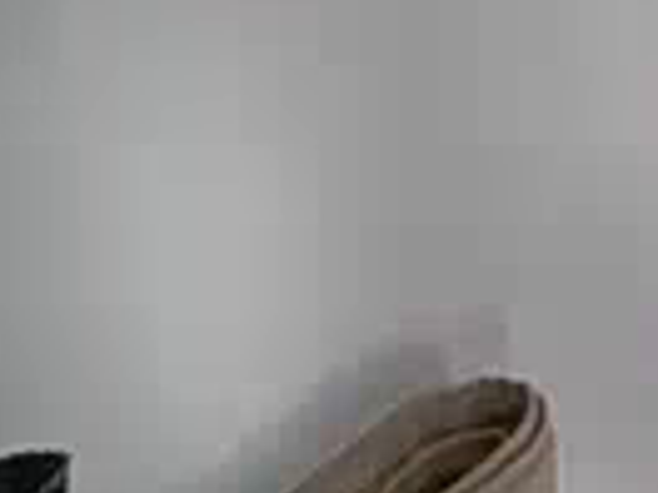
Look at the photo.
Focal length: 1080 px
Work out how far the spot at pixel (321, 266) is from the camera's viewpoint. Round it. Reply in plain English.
Its depth is about 13in.
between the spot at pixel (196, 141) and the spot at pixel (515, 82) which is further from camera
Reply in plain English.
The spot at pixel (515, 82), it's more distant.
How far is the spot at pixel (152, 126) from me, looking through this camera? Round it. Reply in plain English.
It's about 11in away.
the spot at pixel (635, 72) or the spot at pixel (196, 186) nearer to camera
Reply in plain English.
It looks like the spot at pixel (196, 186) is nearer.
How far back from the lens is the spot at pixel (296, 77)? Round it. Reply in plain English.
It's roughly 12in from the lens.
